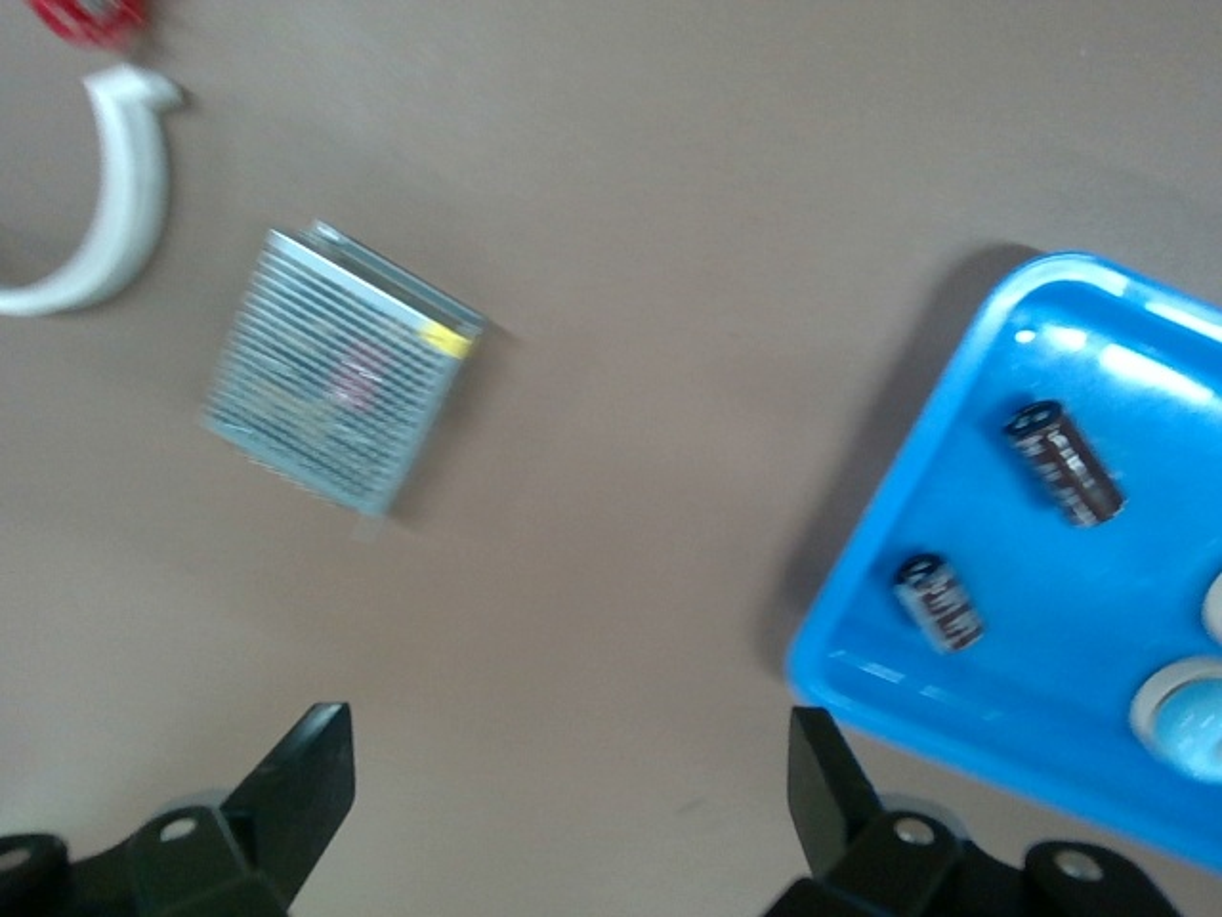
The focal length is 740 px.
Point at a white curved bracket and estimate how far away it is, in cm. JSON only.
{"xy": [128, 96], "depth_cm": 34.7}
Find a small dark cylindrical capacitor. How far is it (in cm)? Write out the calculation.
Position in the image: (1041, 430)
Endpoints: (1025, 407), (1102, 520)
Span in pixels = √((1102 − 1025)² + (520 − 407)²) = 137 px
True span ≈ 6.8 cm
Distance = focal length × true span / span in pixels = 740 × 6.8 / 137 = 36.7 cm
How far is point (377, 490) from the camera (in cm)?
38.1
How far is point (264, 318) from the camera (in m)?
0.358
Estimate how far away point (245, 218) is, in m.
0.379
